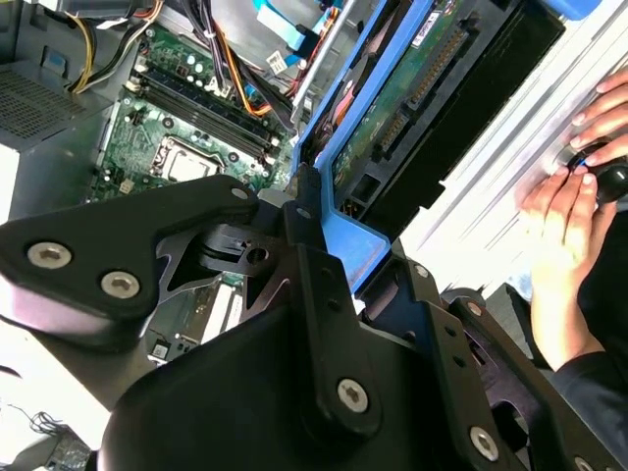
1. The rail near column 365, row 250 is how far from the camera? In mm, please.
128 millimeters
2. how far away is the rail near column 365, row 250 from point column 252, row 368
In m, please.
0.070 meters
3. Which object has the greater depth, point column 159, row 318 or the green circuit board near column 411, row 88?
point column 159, row 318
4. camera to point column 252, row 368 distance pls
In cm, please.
6.7 centimeters
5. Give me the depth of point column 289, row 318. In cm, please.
8.1 centimeters
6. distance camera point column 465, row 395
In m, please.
0.076 meters
